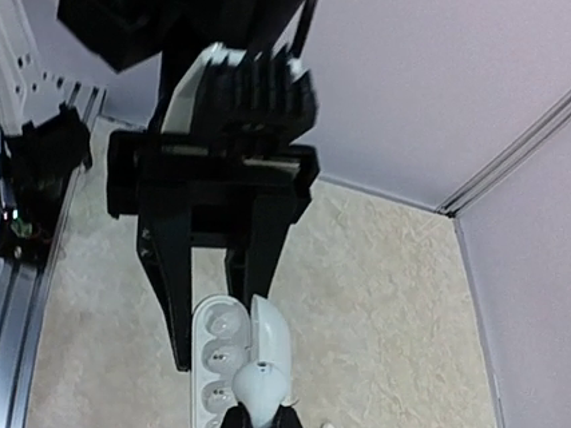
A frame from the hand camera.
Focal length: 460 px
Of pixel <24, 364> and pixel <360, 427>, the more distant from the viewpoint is pixel <360, 427>.
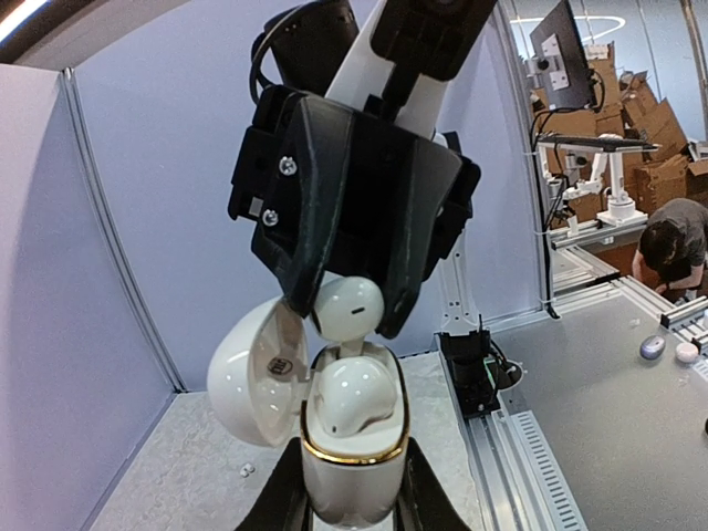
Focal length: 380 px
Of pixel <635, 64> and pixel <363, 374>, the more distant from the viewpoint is pixel <635, 64>.
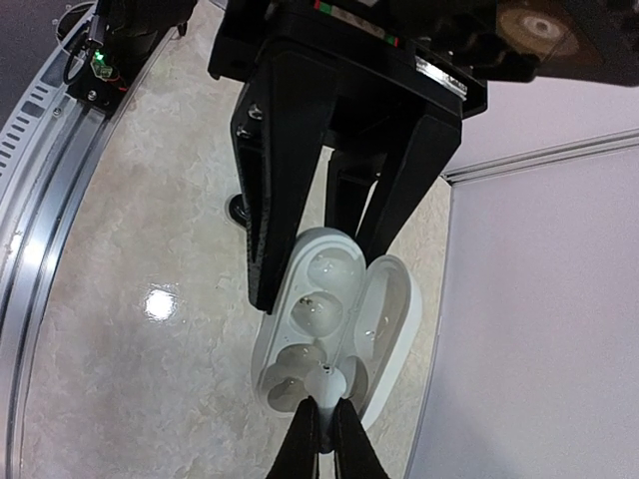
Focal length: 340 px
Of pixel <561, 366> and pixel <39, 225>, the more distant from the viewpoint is pixel <561, 366>.
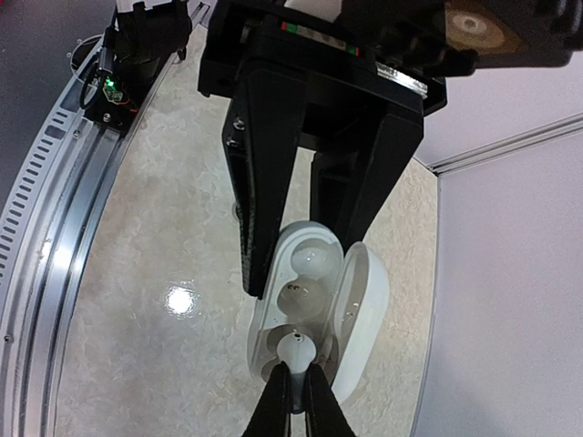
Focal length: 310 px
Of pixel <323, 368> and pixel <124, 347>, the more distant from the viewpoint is pixel <124, 347>.
